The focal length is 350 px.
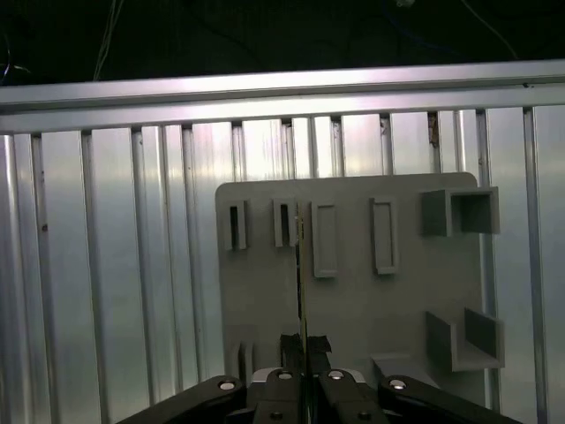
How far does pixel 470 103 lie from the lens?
28.3cm

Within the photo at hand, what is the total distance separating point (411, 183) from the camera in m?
0.275

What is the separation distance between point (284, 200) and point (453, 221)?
13.8 cm

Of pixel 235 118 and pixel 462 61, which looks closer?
pixel 235 118

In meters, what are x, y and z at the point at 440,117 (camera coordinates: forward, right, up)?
(0.283, 0.129, 0.081)

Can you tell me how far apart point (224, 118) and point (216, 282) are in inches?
5.16

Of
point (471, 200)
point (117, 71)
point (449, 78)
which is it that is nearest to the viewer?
point (471, 200)

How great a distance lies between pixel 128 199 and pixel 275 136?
0.128 meters

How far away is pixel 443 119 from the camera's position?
0.928 feet

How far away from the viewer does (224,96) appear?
284 millimetres

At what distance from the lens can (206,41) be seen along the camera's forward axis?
110.0cm

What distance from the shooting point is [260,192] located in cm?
27.2

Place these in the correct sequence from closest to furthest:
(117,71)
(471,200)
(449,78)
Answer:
1. (471,200)
2. (449,78)
3. (117,71)

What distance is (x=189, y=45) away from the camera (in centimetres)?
109.9

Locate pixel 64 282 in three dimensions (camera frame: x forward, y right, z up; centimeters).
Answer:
(27.6, -17.3, -5.3)

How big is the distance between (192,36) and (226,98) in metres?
0.969

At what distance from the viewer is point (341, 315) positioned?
0.274m

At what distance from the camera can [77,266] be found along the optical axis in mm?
276

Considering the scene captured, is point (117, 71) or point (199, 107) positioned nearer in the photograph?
point (199, 107)

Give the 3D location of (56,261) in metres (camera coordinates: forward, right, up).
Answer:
(0.276, -0.180, -0.036)

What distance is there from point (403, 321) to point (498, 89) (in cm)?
20.4

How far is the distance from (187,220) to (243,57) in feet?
3.174
